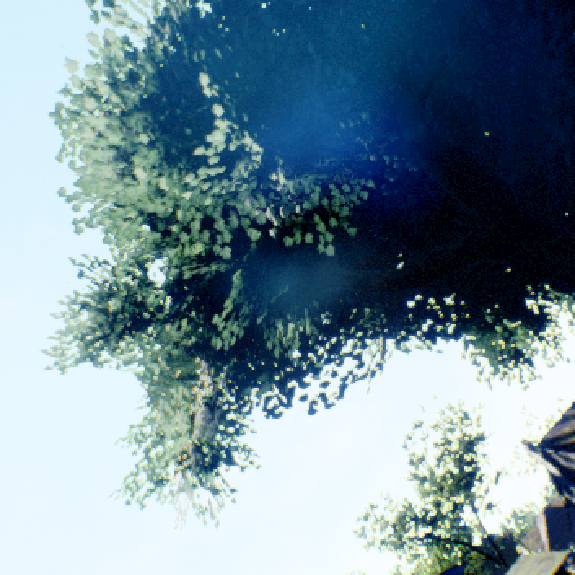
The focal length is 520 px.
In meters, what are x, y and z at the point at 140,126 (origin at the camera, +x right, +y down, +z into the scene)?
(-4.89, -5.47, 17.01)

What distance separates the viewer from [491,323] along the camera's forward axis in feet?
97.1

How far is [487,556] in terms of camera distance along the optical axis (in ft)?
180

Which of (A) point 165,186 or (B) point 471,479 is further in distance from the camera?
(B) point 471,479

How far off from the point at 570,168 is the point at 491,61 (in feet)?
17.9

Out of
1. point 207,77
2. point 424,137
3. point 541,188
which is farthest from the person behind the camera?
point 541,188

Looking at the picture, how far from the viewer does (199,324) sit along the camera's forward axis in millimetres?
26535

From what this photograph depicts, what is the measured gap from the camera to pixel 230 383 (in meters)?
28.6

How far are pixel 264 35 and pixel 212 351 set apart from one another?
15.1 m

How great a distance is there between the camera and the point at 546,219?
23642mm

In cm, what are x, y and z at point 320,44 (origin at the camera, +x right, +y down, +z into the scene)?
(135, -1027, 2070)

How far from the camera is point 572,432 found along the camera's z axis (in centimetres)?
4856

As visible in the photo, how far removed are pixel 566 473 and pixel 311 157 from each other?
4571cm

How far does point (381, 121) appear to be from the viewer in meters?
21.3

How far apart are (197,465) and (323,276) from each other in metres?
11.2

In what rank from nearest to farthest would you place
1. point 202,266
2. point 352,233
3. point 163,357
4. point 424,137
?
point 352,233 → point 424,137 → point 202,266 → point 163,357

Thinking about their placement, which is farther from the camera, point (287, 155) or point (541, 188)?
point (541, 188)

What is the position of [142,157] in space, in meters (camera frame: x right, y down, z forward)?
(-5.15, -4.75, 18.29)

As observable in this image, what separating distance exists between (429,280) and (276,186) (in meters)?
9.19

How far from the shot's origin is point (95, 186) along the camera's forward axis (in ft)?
67.8

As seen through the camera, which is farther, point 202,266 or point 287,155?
point 202,266

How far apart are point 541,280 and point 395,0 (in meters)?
21.6

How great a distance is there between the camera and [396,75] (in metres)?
22.2
